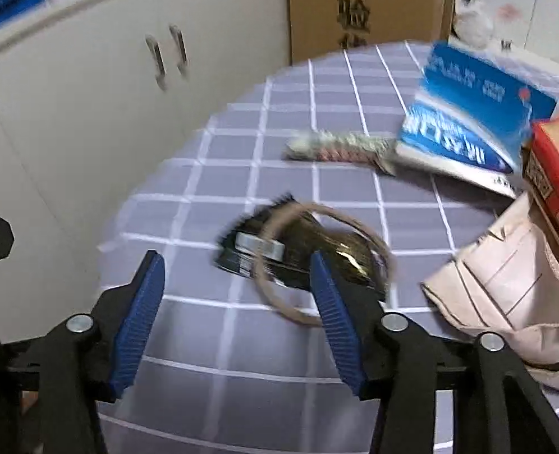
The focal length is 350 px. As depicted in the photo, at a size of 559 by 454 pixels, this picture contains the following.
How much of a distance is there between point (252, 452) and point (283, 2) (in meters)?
1.10

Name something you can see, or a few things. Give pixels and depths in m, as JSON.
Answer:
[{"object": "small packet", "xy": [337, 149], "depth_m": 0.213}, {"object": "blue booklet", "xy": [472, 121], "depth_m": 0.193}, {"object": "checked tablecloth", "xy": [236, 413], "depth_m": 0.128}, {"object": "dark wrapper", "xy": [287, 247], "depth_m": 0.161}]

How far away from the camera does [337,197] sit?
0.20 m

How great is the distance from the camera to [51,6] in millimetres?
410

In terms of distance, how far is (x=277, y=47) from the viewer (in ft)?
3.24

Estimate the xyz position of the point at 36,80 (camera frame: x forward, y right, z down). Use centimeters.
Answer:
(43.1, -40.1, -23.0)

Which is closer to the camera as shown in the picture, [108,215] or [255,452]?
[255,452]

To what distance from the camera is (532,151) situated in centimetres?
14.9

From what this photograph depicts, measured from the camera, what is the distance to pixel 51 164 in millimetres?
534

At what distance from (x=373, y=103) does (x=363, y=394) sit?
243 millimetres

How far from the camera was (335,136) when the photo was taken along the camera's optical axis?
0.717 feet

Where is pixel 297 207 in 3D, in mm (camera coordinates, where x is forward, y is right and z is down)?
(163, 8, -9)

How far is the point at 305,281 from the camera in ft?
0.53

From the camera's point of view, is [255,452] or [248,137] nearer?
[255,452]

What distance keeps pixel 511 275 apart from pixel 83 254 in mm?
789

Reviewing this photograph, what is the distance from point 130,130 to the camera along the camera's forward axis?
669 mm

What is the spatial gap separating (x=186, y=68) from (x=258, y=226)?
689 mm

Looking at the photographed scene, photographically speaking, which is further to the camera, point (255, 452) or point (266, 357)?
point (266, 357)
